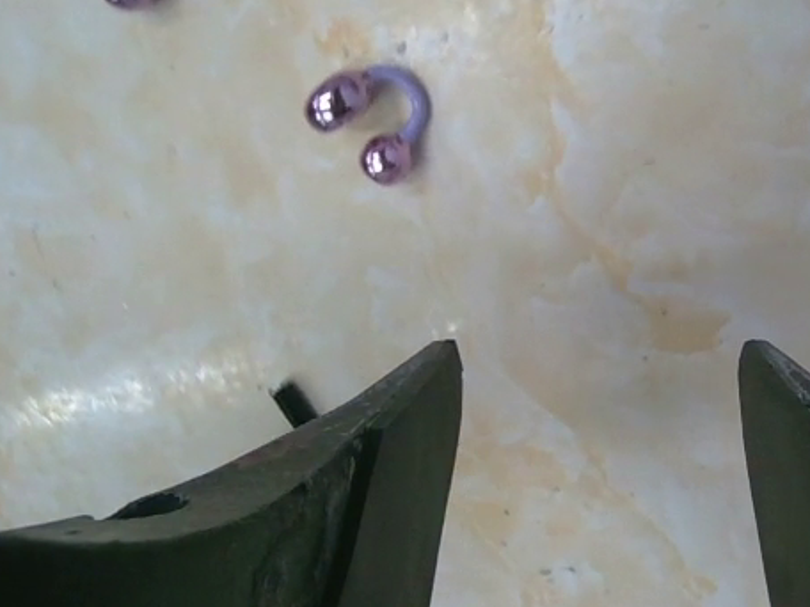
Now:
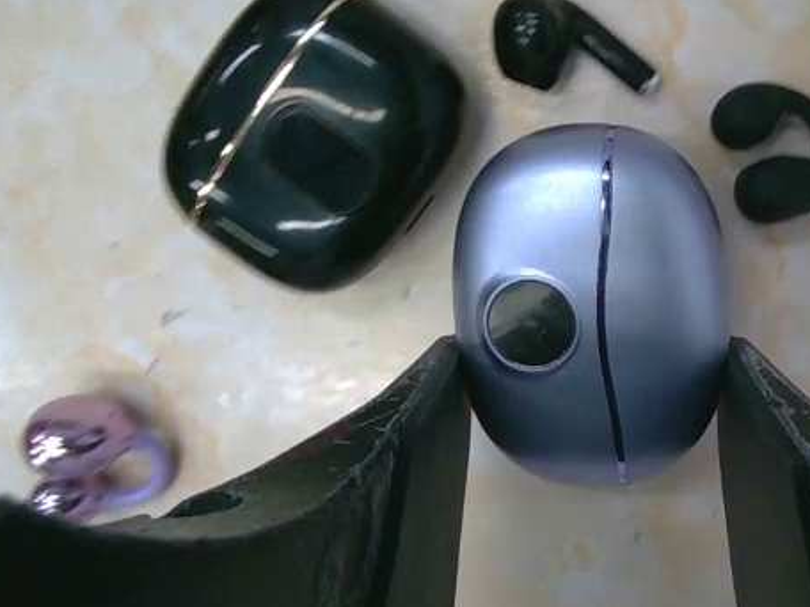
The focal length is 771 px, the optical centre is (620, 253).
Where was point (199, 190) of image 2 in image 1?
out of view
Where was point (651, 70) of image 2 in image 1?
out of view
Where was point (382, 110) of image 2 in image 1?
out of view
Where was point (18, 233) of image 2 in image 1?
out of view
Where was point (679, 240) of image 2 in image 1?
out of view
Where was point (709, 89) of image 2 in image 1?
out of view
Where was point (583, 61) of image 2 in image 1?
out of view
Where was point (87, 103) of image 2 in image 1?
out of view
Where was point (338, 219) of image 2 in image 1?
out of view
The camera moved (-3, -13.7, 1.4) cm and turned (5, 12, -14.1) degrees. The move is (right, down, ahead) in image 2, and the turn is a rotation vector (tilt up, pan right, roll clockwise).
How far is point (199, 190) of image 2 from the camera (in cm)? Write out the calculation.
Match in image 1: out of view, so can't triangulate
Depth by eye ≈ 13.2 cm
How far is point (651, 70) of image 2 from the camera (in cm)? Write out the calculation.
Match in image 1: out of view, so can't triangulate
Depth by eye ≈ 14.7 cm
